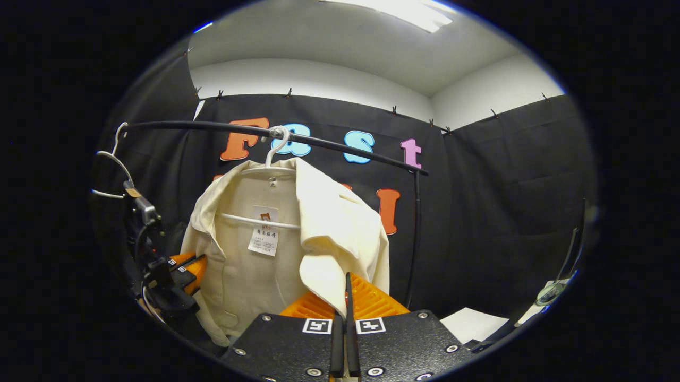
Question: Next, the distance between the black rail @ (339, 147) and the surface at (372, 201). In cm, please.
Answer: 68.1

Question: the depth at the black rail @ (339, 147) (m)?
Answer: 0.362

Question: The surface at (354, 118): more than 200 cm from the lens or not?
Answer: No

